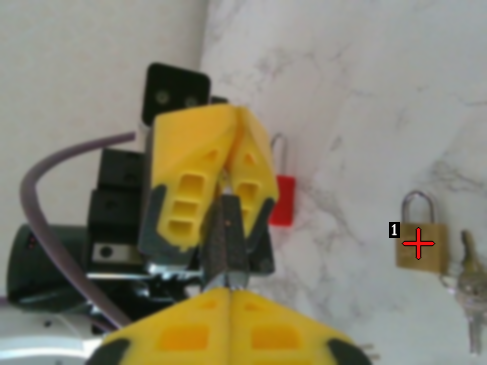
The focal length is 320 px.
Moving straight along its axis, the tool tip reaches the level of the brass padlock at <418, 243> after 7 cm.
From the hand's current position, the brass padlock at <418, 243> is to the right.
